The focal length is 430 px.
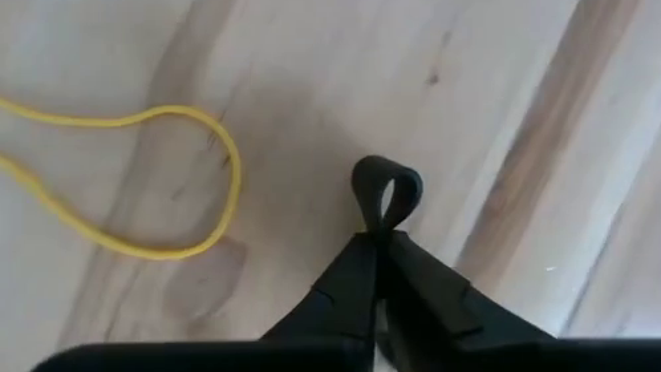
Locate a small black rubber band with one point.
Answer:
(386, 194)

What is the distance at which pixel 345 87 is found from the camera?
0.386 ft

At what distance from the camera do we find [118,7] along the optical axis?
0.353ft

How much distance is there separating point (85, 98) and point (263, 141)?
4.5 cm

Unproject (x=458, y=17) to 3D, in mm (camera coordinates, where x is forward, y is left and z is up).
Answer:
(119, -36, 47)

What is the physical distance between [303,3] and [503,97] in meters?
0.063

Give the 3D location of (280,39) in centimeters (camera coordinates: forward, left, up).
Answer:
(11.4, 1.3, 3.9)

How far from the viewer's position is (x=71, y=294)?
0.115m

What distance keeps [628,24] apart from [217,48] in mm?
121

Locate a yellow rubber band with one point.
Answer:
[151,253]

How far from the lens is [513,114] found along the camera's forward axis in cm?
12.5

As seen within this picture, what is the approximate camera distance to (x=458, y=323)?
2.43 inches

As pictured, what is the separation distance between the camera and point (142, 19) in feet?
0.356

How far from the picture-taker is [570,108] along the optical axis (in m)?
0.127

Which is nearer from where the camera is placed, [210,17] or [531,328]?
[531,328]

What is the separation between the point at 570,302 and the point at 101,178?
14.3cm

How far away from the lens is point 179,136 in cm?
11.4

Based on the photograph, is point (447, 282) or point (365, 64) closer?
point (447, 282)

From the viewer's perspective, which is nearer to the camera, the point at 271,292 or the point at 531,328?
the point at 531,328
